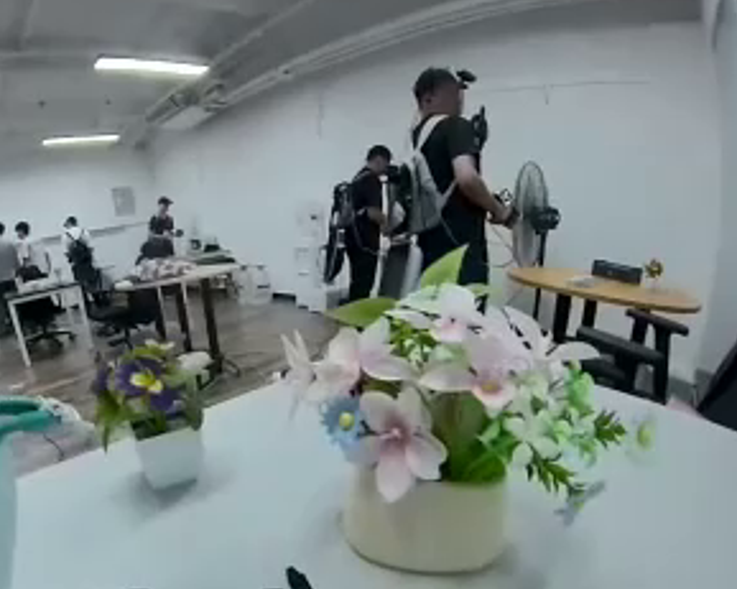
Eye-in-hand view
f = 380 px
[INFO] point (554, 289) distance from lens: 1.885 m.
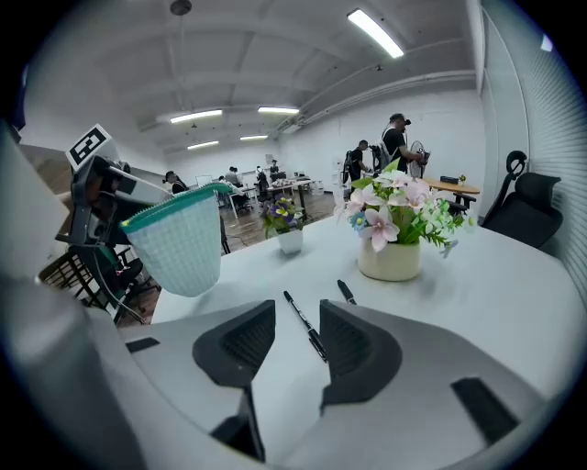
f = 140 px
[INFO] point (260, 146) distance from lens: 5.044 m.
